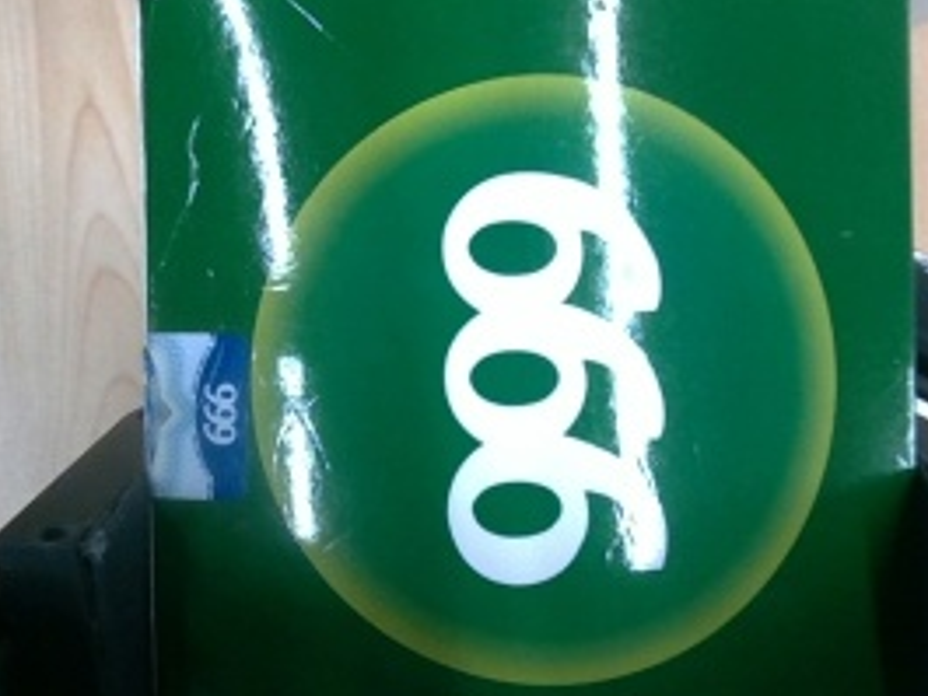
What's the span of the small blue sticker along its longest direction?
1.6 cm.
